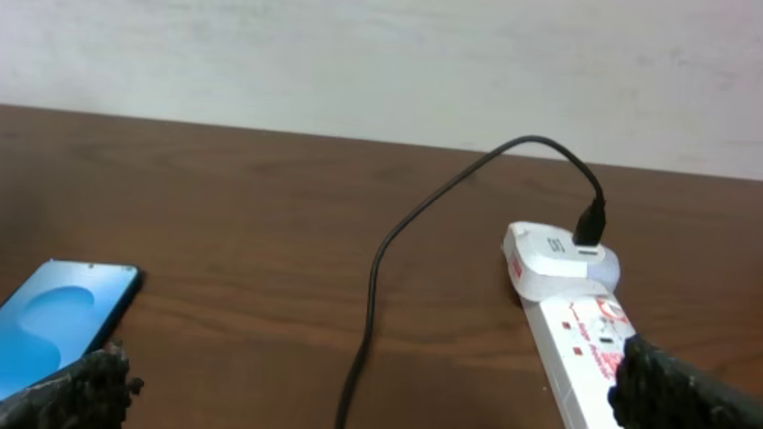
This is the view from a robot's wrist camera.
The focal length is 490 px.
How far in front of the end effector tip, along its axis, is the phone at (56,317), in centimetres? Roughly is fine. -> Approx. 18 cm.
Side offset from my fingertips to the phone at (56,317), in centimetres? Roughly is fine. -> Roughly 19 cm to the left for the phone at (56,317).
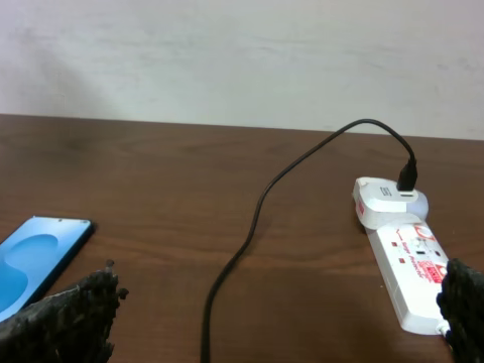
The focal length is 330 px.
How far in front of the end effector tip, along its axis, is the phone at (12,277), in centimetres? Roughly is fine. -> Approx. 15 cm.
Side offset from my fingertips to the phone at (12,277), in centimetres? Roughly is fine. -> Roughly 23 cm to the left for the phone at (12,277).
